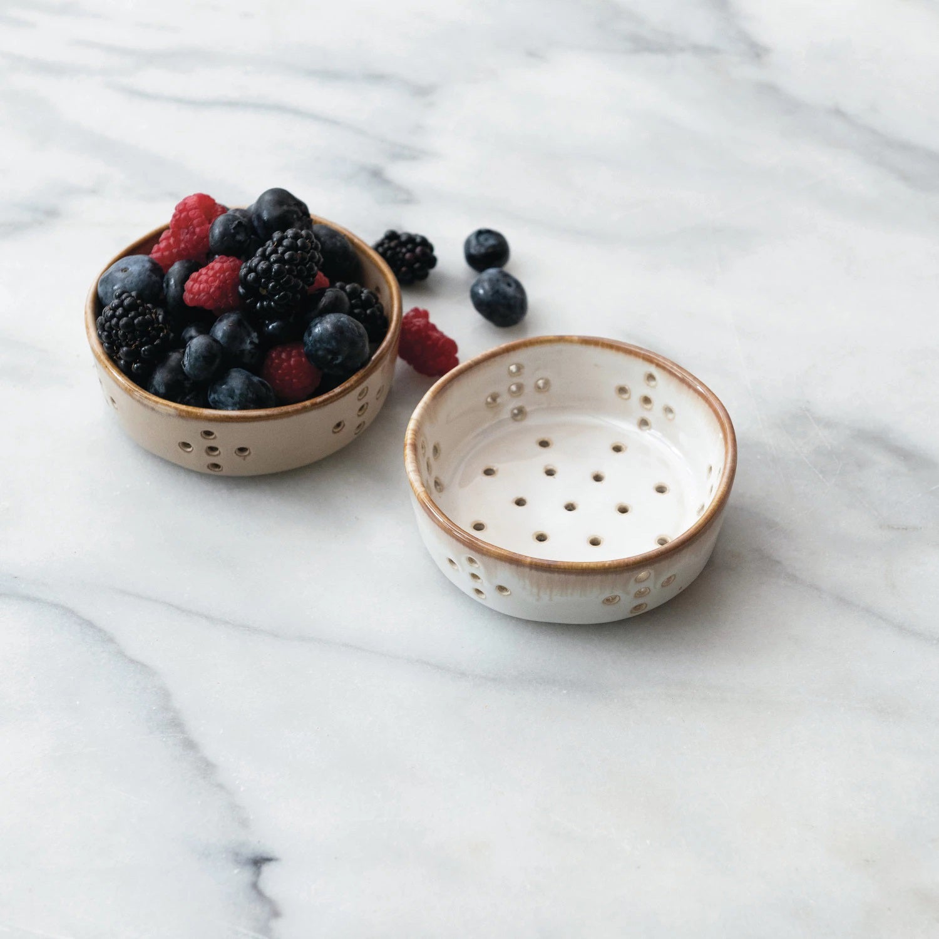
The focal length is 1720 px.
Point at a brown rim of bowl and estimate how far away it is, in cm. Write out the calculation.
Pixel: (574, 564)
Opposite edges: (405, 466), (734, 457)
Size in pixels = √((734 - 405)² + (466 - 457)²) = 329 px
True size ≈ 10.1 cm
Depth = focal length · true size / size in pixels = 1720 · 10.1 / 329 = 52.8 cm
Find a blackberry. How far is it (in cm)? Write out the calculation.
Pixel: (280, 274)
Opposite edges: (251, 313), (310, 230)
Size in pixels = √((310 - 251)² + (313 - 230)²) = 102 px
True size ≈ 3.3 cm
Depth = focal length · true size / size in pixels = 1720 · 3.3 / 102 = 55.6 cm
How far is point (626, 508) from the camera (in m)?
0.572
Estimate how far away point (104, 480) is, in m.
0.598
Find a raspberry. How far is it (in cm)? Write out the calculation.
Pixel: (187, 231)
Opposite edges: (163, 268), (211, 197)
Size in pixels = √((211 - 163)² + (268 - 197)²) = 86 px
True size ≈ 3.0 cm
Depth = focal length · true size / size in pixels = 1720 · 3.0 / 86 = 60.0 cm
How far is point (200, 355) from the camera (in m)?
0.558
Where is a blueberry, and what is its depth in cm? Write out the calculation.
Pixel: (240, 392)
Opposite edges: (208, 390), (273, 394)
Size in pixels = √((273 - 208)² + (394 - 390)²) = 65 px
True size ≈ 2.1 cm
Depth = focal length · true size / size in pixels = 1720 · 2.1 / 65 = 55.6 cm
